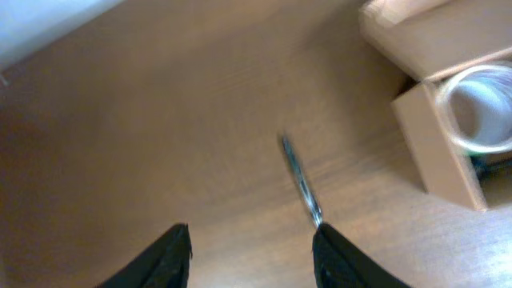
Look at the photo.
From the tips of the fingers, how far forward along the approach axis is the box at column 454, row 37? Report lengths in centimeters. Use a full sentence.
The box at column 454, row 37 lies ahead of the gripper tips, along the gripper axis, by 22.8 centimeters.

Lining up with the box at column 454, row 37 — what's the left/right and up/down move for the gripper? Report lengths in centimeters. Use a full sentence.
Aligning the claw with the box at column 454, row 37 in the end effector's frame takes 21.1 centimeters right and 5.4 centimeters up.

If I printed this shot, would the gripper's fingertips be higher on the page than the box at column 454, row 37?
No.

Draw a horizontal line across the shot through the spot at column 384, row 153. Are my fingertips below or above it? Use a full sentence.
The fingertips appear below the spot at column 384, row 153 in the shot.

